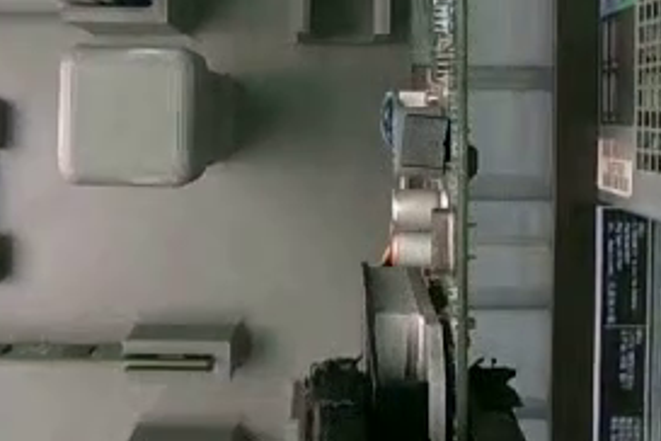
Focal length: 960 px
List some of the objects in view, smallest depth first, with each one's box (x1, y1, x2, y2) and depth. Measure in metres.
1. gray plastic block: [58, 46, 237, 187], 0.195 m
2. gray plastic block: [121, 322, 247, 380], 0.313 m

